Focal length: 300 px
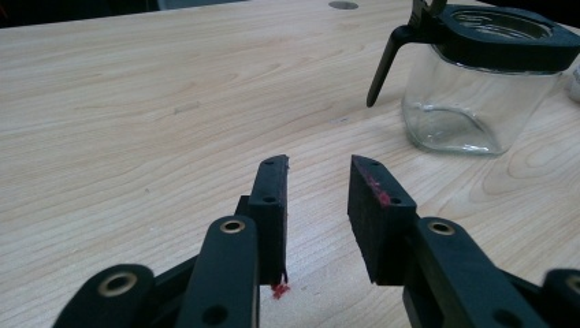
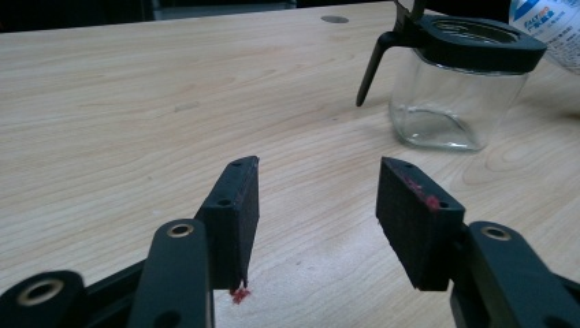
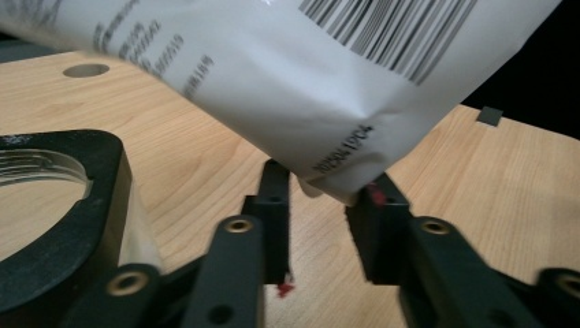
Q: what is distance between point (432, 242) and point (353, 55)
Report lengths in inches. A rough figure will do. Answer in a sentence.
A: The distance from point (432, 242) to point (353, 55) is 2 inches.
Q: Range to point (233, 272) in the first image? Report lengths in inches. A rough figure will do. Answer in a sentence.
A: By my estimate, point (233, 272) in the first image is 2 inches from the camera.
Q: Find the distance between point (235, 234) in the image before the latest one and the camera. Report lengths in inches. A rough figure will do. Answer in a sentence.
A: Relative to the camera, point (235, 234) in the image before the latest one sits at a depth of 3 inches.
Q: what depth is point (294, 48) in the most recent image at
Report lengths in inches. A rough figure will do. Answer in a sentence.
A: Relative to the camera, point (294, 48) in the most recent image sits at a depth of 3 inches.
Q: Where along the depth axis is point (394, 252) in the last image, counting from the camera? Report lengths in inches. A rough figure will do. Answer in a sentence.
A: Point (394, 252) in the last image appears at a camera distance of 3 inches.
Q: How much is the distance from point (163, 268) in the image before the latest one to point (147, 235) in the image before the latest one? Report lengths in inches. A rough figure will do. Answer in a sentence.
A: Going straight from point (163, 268) in the image before the latest one to point (147, 235) in the image before the latest one covers 6 inches.
